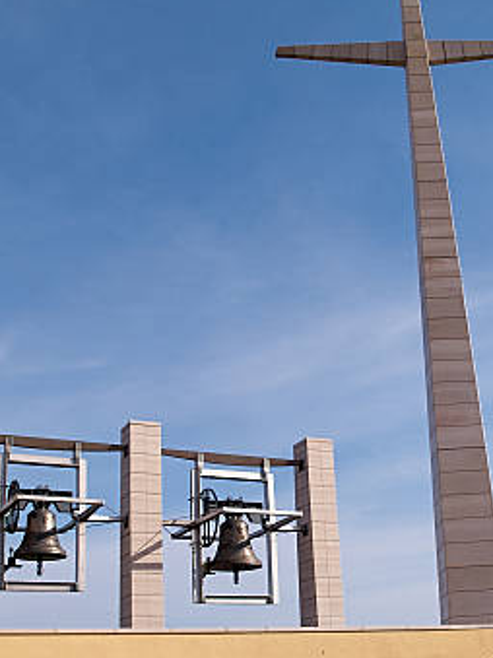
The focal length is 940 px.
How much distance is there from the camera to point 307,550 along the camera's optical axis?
22.8 meters

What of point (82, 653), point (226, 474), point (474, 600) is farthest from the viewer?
point (226, 474)

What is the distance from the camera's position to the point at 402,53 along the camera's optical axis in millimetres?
25232

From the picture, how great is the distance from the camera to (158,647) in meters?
16.1

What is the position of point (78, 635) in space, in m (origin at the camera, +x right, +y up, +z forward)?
(-2.86, -5.21, 15.79)

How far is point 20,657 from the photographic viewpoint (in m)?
15.4

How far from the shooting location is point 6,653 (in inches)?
603

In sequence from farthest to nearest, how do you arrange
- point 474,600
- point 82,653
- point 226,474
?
point 226,474
point 474,600
point 82,653

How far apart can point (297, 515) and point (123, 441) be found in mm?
4516

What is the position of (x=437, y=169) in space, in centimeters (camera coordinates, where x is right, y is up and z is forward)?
(474, 392, 2335)

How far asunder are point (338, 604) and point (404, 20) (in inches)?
607

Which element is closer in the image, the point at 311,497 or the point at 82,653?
the point at 82,653

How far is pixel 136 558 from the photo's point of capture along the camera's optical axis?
2078cm

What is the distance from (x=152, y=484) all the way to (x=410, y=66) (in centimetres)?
1264

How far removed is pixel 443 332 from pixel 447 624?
21.5ft

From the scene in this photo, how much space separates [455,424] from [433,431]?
51 centimetres

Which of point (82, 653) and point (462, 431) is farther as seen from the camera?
point (462, 431)

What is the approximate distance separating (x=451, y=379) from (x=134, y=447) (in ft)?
24.4

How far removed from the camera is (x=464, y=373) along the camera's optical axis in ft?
68.6

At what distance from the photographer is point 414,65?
2489 centimetres

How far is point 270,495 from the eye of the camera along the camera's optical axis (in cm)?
2300

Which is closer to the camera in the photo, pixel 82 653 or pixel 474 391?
pixel 82 653

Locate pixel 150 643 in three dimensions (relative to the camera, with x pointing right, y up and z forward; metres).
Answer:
(-1.68, -5.49, 16.12)
